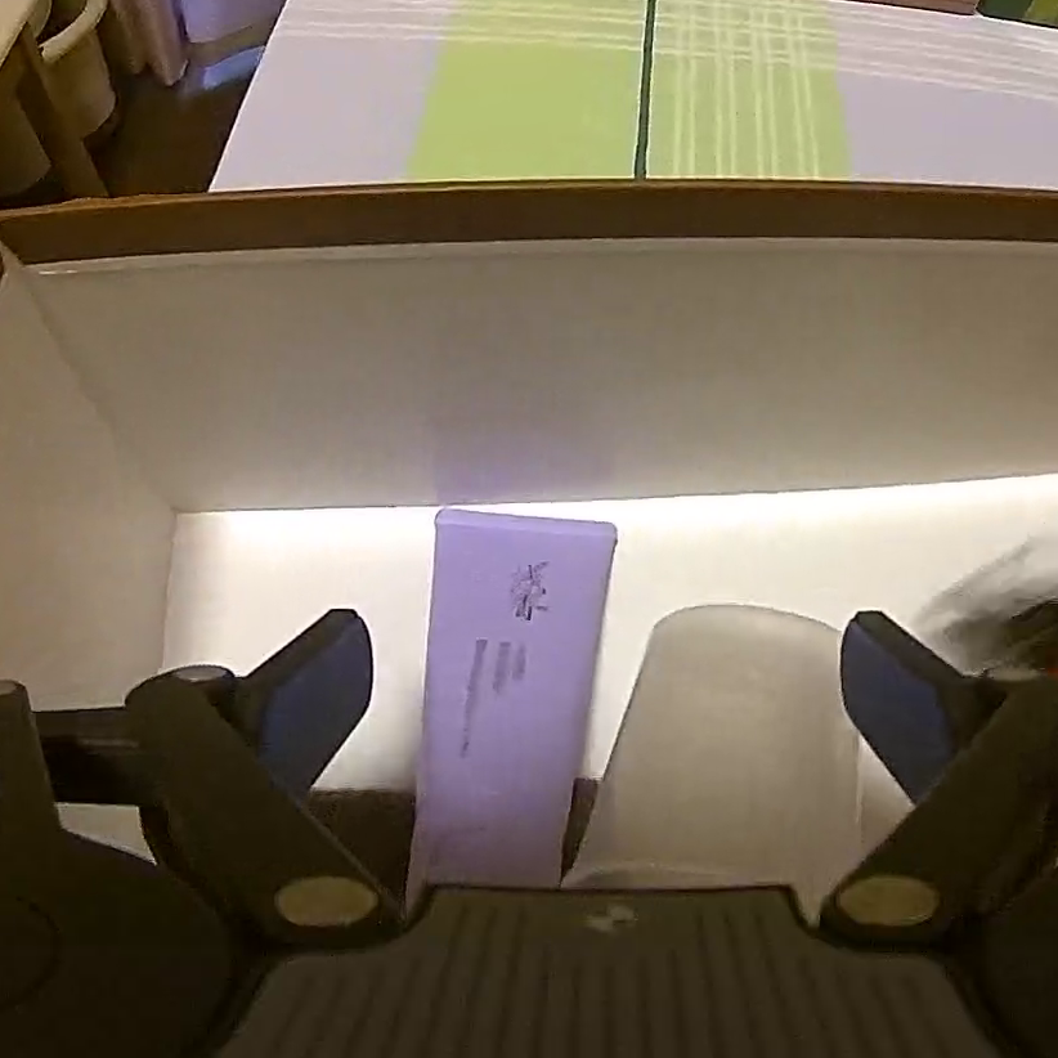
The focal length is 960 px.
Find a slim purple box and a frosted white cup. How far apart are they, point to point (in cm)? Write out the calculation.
Slim purple box: at (512, 685), depth ≈ 18.9 cm
Frosted white cup: at (725, 736), depth ≈ 21.0 cm
Difference in the image plane ≈ 5.0 cm
Depth difference = 21.0 - 18.9 = 2.1 cm
Straight-line distance = √(difference in the image plane² + depth difference²) = √(5.0² + 2.1²) = 5.4 cm
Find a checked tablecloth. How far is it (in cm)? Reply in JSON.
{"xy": [763, 93], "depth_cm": 33.6}
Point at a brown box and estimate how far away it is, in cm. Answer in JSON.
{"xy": [635, 209], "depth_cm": 15.4}
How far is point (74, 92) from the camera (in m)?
1.12
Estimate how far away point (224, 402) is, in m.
0.19
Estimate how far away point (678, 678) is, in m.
0.22
